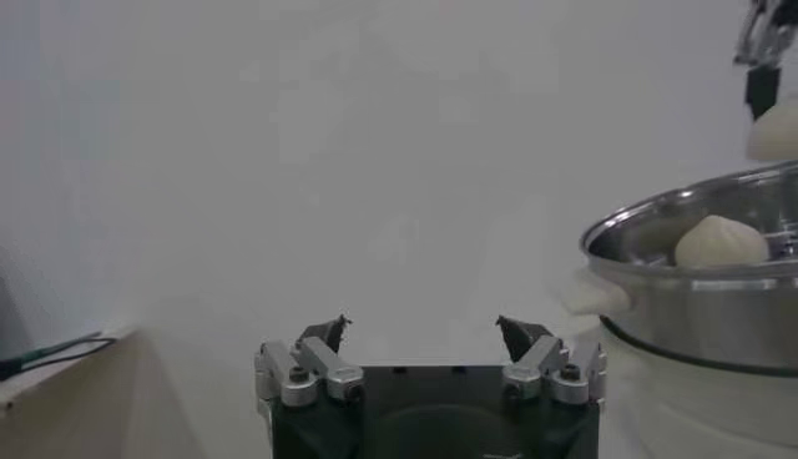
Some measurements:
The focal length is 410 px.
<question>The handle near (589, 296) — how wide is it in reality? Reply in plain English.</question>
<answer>Something like 4.6 cm.</answer>
